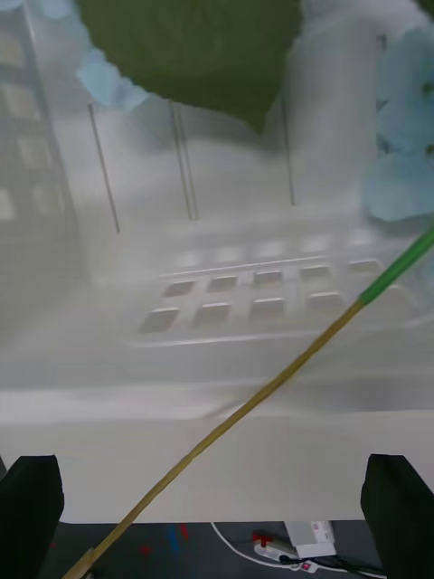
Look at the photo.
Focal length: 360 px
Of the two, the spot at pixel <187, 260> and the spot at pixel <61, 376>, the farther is the spot at pixel <187, 260>.
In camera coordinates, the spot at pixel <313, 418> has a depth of 25.2 centimetres.
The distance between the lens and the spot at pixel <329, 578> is 132.7 centimetres.
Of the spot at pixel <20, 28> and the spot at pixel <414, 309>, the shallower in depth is the spot at pixel <414, 309>.
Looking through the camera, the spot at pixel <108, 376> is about 13.9 centimetres away.
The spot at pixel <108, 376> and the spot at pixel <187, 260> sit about 10.4 centimetres from each other.
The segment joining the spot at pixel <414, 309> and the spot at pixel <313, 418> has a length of 13.6 centimetres.
